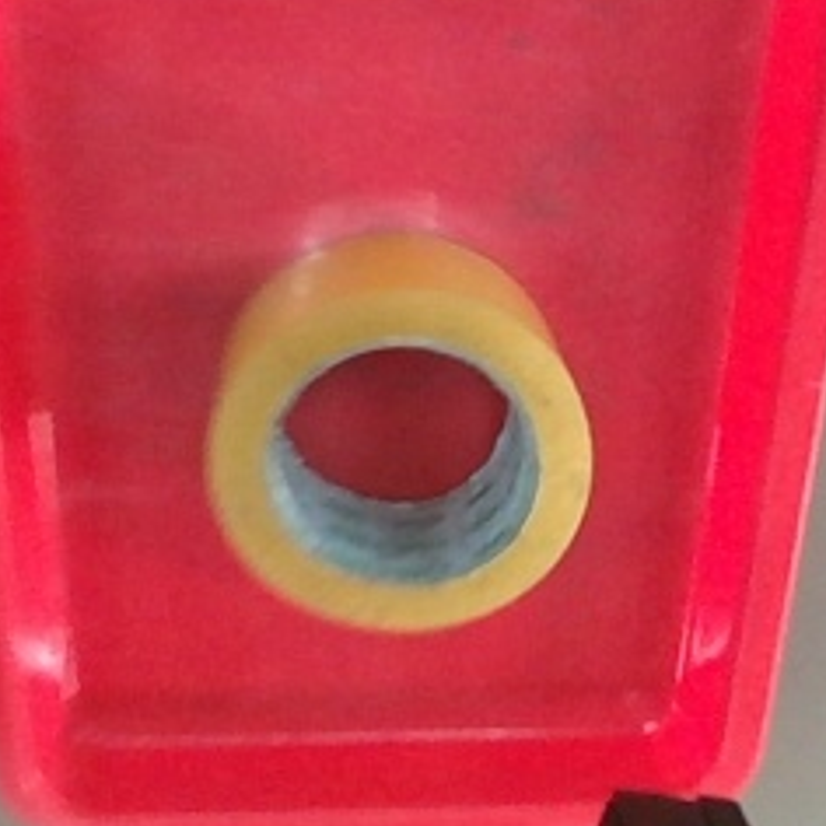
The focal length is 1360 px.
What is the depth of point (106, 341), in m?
0.421
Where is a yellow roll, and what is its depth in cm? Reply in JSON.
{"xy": [397, 568], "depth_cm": 41.7}
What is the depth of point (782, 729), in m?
0.501
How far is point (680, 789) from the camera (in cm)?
48.5
